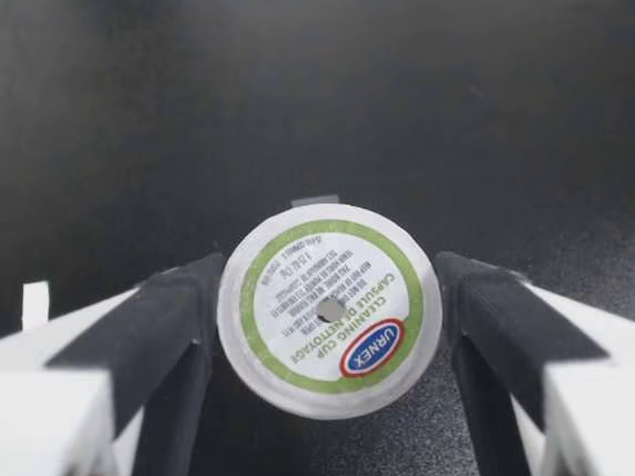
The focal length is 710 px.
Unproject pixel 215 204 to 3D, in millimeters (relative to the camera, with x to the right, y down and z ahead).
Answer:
(-39, -13, 273)

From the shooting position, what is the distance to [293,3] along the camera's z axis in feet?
1.05

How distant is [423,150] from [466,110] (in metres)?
0.03

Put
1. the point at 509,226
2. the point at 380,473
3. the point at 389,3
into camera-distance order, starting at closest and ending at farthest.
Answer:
the point at 380,473, the point at 509,226, the point at 389,3

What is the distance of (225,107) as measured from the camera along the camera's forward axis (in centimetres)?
29.4

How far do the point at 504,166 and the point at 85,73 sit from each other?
178 millimetres

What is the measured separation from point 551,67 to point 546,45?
0.01 metres

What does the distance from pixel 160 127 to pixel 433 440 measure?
0.529 feet

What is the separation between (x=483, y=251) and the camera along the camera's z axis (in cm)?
26.4

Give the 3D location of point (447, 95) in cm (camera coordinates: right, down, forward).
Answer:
(5.5, -6.1, 29.9)

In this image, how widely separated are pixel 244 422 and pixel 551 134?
16.8cm

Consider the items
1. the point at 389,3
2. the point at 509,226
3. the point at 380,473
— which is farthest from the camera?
the point at 389,3

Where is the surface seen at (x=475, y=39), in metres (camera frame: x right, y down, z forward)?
(0.070, -0.088, 0.313)

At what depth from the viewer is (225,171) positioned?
0.918 feet

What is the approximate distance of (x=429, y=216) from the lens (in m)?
0.27

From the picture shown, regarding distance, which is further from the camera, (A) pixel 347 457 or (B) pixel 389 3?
(B) pixel 389 3

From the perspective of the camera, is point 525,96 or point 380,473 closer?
point 380,473

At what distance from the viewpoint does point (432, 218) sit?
0.27 metres

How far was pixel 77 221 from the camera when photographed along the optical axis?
26.9 cm

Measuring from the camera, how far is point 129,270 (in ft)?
0.85

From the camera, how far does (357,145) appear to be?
0.29m

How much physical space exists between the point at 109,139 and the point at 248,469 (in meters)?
0.14
